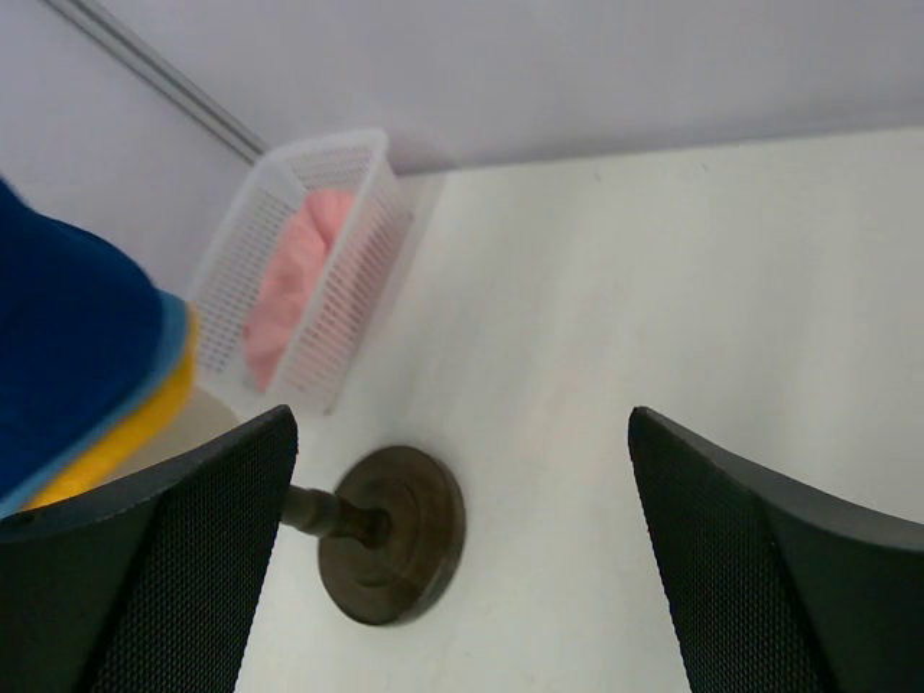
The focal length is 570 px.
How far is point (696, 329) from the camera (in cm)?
43.4
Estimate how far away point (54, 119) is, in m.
0.640
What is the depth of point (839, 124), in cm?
44.0
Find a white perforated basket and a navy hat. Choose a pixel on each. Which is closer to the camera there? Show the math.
White perforated basket: pixel (344, 162), depth: about 69.1 cm
Navy hat: pixel (81, 318), depth: about 24.0 cm
Compare the depths: 24.0 < 69.1
Closer: navy hat
